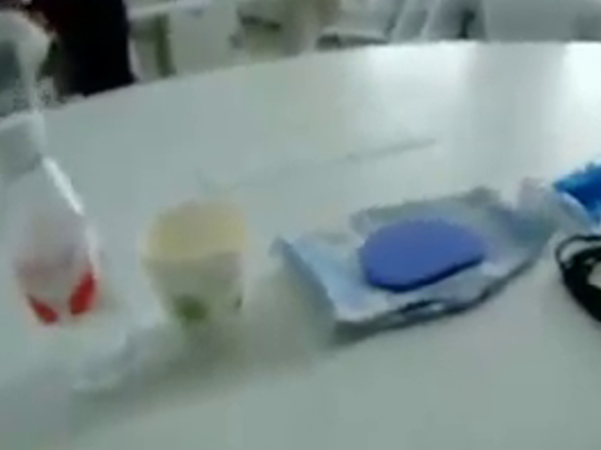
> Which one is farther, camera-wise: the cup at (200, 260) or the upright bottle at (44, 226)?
cup
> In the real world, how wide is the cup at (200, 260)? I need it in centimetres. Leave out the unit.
5.5
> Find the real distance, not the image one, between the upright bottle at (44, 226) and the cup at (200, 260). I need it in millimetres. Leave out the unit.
88
